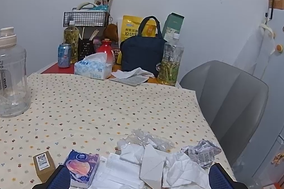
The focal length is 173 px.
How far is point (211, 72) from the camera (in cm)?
82.3
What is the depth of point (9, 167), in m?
0.241
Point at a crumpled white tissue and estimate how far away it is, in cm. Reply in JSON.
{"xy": [181, 173], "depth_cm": 26.3}
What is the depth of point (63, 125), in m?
0.382
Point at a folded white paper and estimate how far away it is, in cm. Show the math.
Location: (151, 169)
Endpoints: (141, 165), (163, 170)
Size in the image = √((163 - 141)² + (170 - 165)²) = 23 px
Actual size ≈ 3.7 cm
Distance = focal length · actual size / size in the image = 173 · 3.7 / 23 = 27.8 cm
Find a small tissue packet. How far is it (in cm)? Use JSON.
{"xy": [82, 167], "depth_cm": 26.6}
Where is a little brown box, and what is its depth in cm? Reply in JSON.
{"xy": [43, 167], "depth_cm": 23.7}
